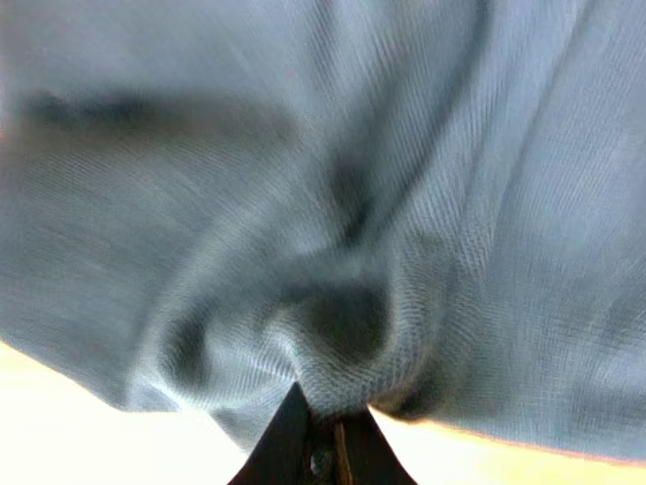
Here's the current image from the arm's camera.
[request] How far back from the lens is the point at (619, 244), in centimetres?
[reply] 12.5 centimetres
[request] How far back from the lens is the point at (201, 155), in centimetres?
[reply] 13.9 centimetres
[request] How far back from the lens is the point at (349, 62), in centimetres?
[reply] 12.1 centimetres
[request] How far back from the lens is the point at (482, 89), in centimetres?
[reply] 11.8 centimetres
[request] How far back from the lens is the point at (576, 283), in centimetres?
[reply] 13.1 centimetres
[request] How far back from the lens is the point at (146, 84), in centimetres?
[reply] 13.8 centimetres
